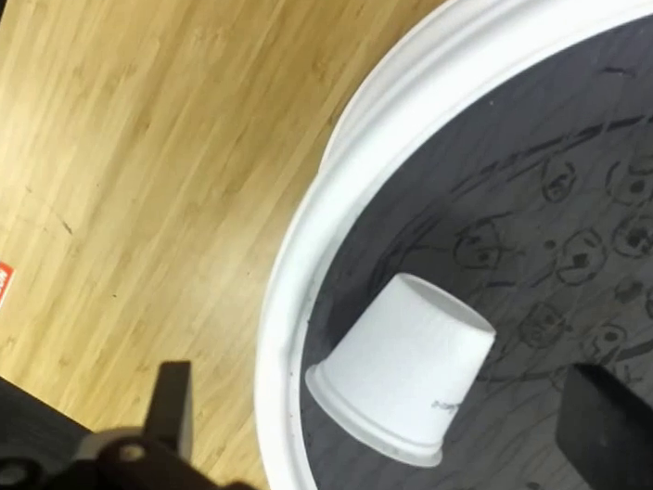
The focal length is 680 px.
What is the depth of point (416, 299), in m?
0.197
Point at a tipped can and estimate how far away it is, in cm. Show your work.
Position in the image: (408, 369)
Edges: (345, 335), (464, 399)
Size in pixels = √((464 − 345)² + (399 − 335)²) = 135 px
Physical size ≈ 3.9 cm
Depth = focal length × physical size ÷ size in pixels = 680 × 3.9 ÷ 135 = 19.6 cm
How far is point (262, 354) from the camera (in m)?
0.241
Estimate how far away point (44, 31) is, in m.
0.391
